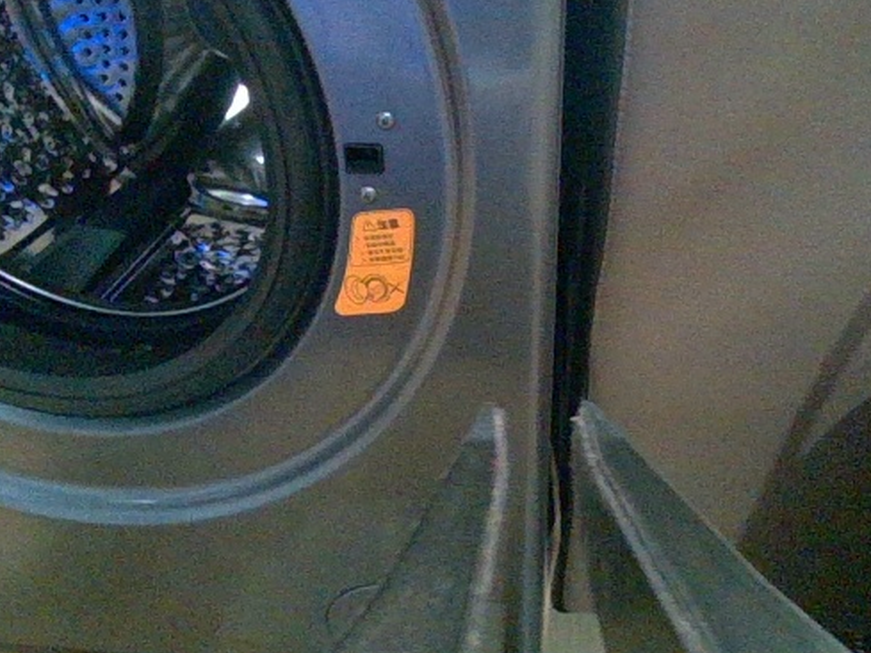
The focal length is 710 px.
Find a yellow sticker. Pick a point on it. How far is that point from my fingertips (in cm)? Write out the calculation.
Where the fingertips would meet: pixel (517, 420), depth ≈ 10.0 cm
Yellow sticker: pixel (374, 266), depth ≈ 35.3 cm
Ahead = object depth − fingertip depth = 35.3 − 10.0 = 25.3 cm
Right of the fingertips ≈ -5.1 cm
Down from the fingertips ≈ -2.0 cm
Distance = √(ahead² + right² + down²) = √(25.3² + (-5.1)² + (-2.0)²) = 25.9 cm
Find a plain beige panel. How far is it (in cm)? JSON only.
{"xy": [782, 182], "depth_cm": 32.9}
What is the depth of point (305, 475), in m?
0.433
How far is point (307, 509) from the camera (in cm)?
44.8
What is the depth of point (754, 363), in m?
0.382
